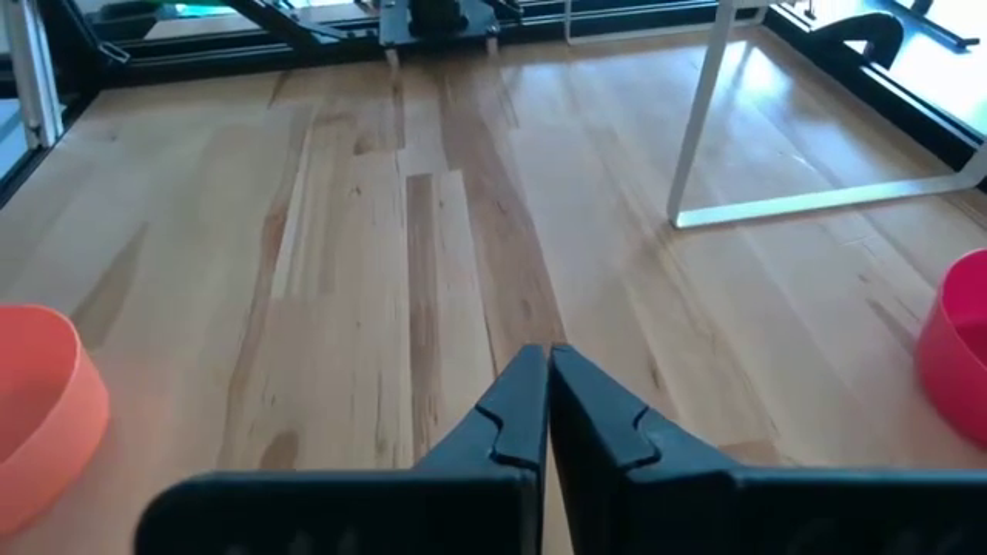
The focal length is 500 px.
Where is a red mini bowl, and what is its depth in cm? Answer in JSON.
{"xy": [950, 352], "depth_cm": 22.4}
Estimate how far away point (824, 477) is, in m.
0.035
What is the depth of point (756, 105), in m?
0.443
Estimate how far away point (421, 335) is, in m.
0.289
